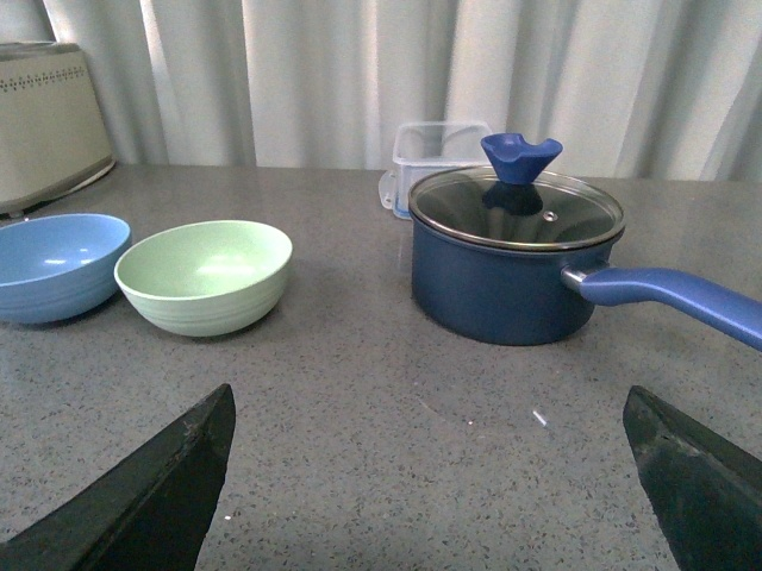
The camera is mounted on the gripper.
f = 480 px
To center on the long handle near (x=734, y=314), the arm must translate right.
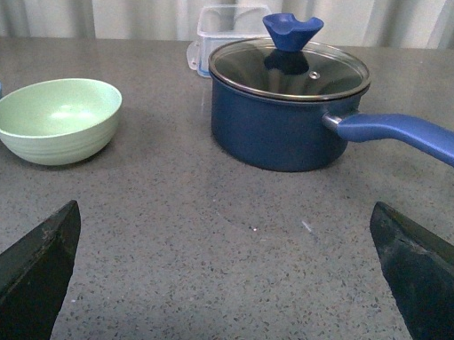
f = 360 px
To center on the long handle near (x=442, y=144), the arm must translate right.
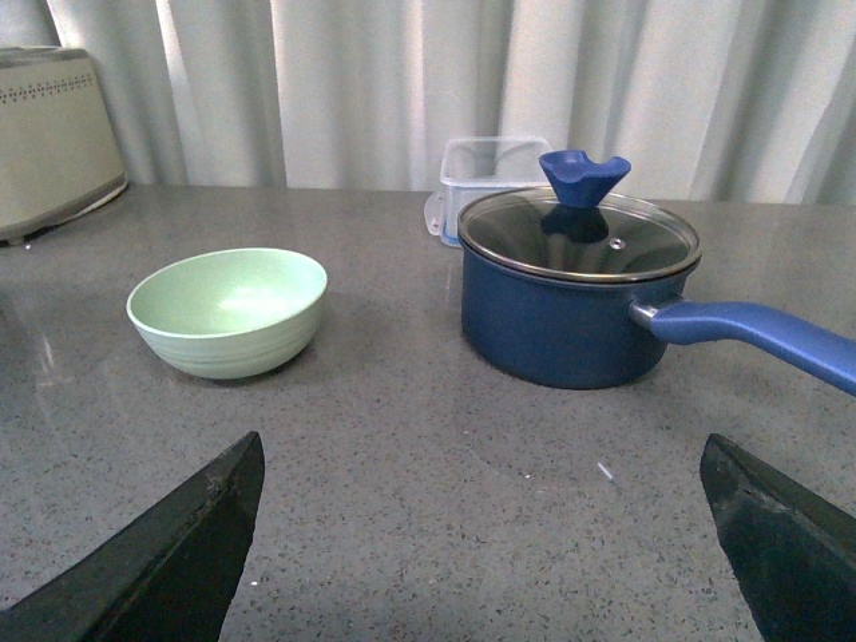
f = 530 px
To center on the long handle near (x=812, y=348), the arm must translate right.
